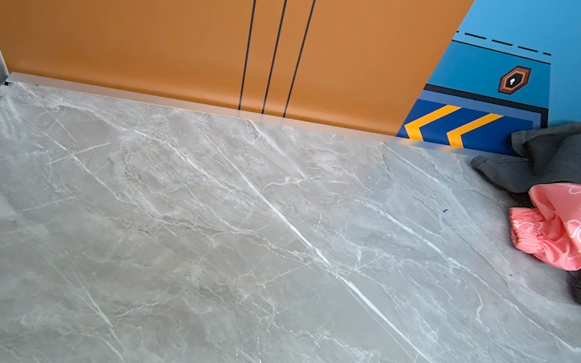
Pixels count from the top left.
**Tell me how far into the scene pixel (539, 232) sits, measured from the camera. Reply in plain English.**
The depth of pixel (539, 232) is 16.8 in.

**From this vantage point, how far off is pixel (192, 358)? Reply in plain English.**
The image puts pixel (192, 358) at a depth of 10.2 in.

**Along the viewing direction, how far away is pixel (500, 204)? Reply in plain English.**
Measured from the camera, pixel (500, 204) is 19.6 in away.

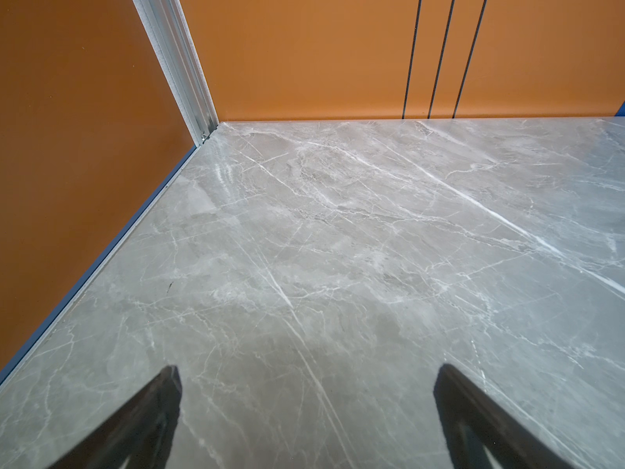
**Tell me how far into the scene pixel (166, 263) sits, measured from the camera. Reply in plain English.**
The depth of pixel (166, 263) is 9.6 in.

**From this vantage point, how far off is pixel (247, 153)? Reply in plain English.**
The image puts pixel (247, 153) at a depth of 14.0 in.

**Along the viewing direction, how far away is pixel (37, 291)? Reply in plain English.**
Measured from the camera, pixel (37, 291) is 10.0 in away.

